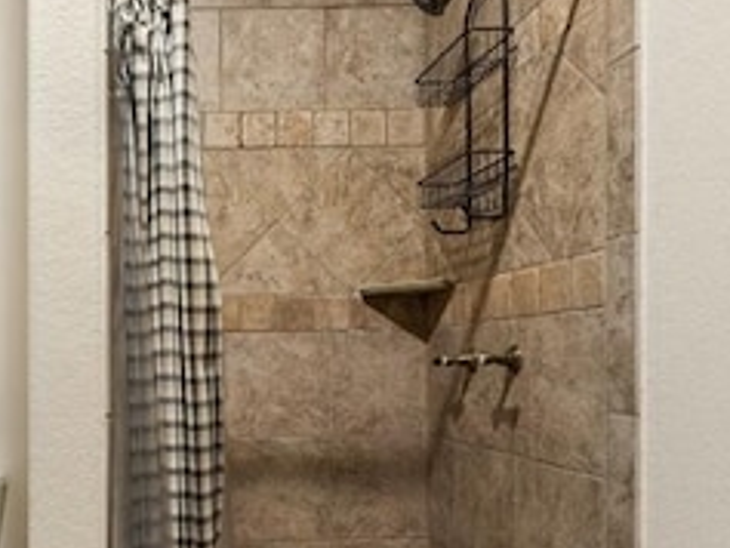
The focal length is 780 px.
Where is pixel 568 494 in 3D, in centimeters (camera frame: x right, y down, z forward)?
(37, 44, 157)

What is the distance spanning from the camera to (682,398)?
131 cm

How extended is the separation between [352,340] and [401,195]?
447mm

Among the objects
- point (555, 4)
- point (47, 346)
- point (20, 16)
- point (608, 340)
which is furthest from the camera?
point (20, 16)

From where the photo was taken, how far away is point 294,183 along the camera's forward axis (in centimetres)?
234

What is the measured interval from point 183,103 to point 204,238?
25cm

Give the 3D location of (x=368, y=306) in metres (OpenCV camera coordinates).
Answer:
(-0.01, 0.11, 2.34)

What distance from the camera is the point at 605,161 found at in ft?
5.09

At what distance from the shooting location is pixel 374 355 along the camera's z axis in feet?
7.65

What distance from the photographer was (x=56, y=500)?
1194 mm

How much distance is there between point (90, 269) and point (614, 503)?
99cm

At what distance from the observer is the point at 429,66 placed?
7.77ft

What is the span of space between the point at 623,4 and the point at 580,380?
65 centimetres

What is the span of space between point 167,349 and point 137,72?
20.2 inches

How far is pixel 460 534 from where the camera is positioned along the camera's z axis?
6.73ft

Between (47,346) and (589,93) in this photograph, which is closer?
(47,346)

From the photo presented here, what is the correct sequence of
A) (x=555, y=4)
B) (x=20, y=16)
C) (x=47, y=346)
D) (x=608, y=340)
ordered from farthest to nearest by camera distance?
(x=20, y=16) > (x=555, y=4) > (x=608, y=340) > (x=47, y=346)

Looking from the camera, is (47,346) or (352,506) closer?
(47,346)

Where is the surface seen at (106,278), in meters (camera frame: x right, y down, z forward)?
(-0.45, 0.01, 1.27)

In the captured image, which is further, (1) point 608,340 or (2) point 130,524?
(1) point 608,340

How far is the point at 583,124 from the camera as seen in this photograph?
163 cm

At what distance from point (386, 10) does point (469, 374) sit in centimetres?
112

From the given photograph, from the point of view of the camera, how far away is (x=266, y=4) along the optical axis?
2410 mm
